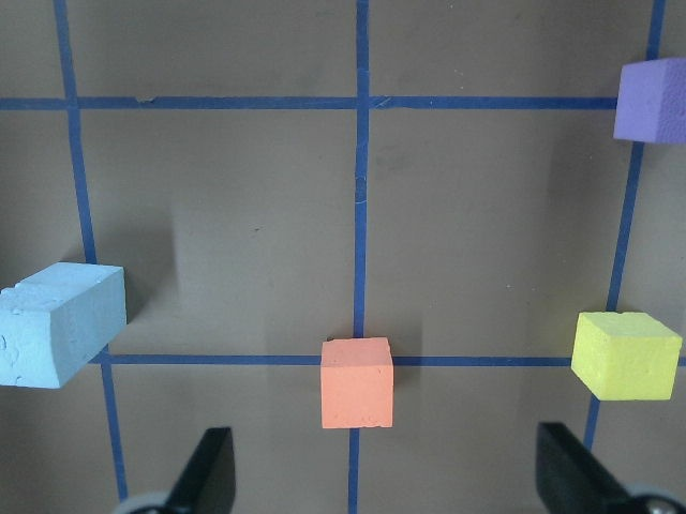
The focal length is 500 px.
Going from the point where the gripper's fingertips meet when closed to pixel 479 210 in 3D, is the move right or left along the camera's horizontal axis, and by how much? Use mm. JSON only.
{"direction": "right", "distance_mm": 107}

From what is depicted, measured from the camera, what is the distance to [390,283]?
46.1 cm

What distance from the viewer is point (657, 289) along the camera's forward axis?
1.513 feet

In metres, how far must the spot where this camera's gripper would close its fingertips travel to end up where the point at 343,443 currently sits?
0.373

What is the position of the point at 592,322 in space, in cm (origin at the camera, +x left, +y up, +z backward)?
(-22.0, -5.9, -44.4)

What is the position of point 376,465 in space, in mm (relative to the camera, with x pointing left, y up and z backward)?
(-33, -215, -515)

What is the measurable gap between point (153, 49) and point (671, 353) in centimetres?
49.5

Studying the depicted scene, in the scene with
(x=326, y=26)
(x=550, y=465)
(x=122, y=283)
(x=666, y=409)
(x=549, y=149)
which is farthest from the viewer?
(x=666, y=409)

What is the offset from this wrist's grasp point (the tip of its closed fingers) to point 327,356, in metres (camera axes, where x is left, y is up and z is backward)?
(0.027, -0.030, -0.279)

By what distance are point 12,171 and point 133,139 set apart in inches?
4.49

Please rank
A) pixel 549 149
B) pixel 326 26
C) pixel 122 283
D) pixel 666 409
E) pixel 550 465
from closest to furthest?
1. pixel 550 465
2. pixel 326 26
3. pixel 549 149
4. pixel 122 283
5. pixel 666 409

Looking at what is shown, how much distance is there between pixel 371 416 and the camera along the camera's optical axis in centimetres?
42.8

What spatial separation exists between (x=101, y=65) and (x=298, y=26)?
166 millimetres

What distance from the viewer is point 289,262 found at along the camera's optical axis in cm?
45.6

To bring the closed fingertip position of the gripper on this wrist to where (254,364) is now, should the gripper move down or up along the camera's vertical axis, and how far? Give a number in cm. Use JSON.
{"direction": "down", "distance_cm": 4.7}

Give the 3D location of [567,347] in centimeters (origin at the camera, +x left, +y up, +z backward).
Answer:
(-21.3, -8.7, -47.8)

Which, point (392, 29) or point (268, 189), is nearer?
point (392, 29)

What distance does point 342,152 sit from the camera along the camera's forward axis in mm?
428

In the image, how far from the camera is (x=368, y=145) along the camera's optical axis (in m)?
0.427

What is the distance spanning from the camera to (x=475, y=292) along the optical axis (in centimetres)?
46.3

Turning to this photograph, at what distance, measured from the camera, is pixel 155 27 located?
40.2 centimetres

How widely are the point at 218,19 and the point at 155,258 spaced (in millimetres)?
212

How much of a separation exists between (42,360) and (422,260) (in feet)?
1.023

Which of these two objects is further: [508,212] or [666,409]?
[666,409]

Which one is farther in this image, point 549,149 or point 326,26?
point 549,149

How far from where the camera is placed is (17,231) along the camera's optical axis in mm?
450

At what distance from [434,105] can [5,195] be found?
1.260 feet
